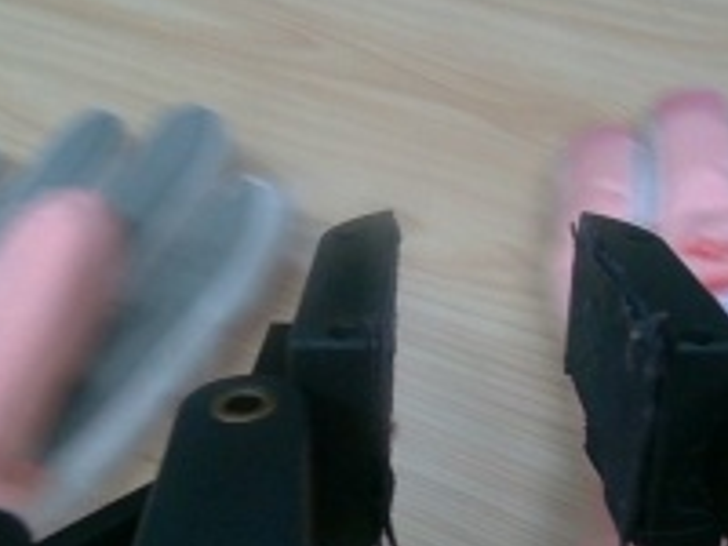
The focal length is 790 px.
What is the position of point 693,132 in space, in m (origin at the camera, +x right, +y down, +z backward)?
(0.094, -0.040, -0.220)

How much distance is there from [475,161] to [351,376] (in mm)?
193

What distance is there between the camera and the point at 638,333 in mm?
77

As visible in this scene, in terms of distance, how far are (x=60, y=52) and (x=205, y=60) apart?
0.056 metres

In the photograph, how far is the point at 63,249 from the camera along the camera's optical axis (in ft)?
0.586

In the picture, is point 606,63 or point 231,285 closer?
point 231,285

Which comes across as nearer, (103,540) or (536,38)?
(103,540)

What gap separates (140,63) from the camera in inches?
11.57

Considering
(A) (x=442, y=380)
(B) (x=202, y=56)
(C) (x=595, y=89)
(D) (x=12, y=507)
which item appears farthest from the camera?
(B) (x=202, y=56)

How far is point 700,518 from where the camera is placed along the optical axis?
0.078 meters

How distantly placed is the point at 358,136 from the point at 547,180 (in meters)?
0.065

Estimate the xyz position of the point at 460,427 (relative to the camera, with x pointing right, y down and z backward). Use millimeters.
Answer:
(25, 40, -207)

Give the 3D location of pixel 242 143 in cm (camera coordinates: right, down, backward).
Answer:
(-4.1, -4.4, -26.8)

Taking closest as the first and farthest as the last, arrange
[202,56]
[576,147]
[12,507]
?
[12,507], [576,147], [202,56]

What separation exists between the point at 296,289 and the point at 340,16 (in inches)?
4.96

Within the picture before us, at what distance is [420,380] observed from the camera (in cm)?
21.5

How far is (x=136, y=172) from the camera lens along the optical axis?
22.1 centimetres

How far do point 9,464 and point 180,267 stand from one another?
2.45 inches

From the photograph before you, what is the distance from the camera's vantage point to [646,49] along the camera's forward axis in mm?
283

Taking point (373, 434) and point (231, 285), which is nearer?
point (373, 434)

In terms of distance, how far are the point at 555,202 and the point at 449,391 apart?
74 millimetres

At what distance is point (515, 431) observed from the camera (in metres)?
0.205

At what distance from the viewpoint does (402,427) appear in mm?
208
